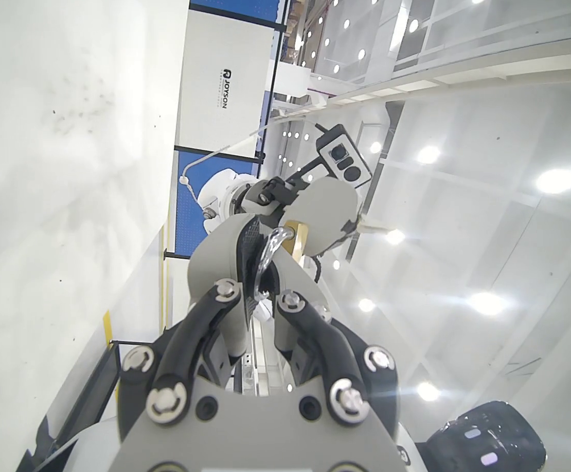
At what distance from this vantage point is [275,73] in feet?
8.636

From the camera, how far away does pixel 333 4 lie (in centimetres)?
936.6

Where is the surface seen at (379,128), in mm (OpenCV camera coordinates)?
(3124, -3553, 8354)

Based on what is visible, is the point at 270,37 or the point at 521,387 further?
the point at 521,387

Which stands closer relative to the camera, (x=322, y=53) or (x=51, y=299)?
(x=51, y=299)

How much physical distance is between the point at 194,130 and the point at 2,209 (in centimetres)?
302.9

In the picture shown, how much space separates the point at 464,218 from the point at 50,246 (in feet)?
24.705

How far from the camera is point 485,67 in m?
4.896

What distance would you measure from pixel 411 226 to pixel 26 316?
825.9 cm

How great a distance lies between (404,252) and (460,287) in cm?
173.8

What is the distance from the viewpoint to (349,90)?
892.1 centimetres

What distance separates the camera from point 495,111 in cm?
547.1

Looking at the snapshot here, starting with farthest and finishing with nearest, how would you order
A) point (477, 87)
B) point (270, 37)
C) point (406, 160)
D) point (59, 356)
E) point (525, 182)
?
point (406, 160), point (477, 87), point (525, 182), point (270, 37), point (59, 356)

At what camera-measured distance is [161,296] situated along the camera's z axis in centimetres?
373.7

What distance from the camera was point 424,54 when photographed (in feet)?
21.113

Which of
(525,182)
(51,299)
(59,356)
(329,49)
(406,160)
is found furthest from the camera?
(329,49)

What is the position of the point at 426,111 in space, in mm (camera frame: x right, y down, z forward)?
(3891, -3447, 6963)

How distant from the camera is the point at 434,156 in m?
6.804

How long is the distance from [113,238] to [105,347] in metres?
2.178

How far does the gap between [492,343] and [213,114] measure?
735.9 centimetres

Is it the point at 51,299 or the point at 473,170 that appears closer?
the point at 51,299

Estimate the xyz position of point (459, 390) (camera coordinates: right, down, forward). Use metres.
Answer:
(4.361, 3.861, 6.152)

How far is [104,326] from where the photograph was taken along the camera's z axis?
1.818 meters
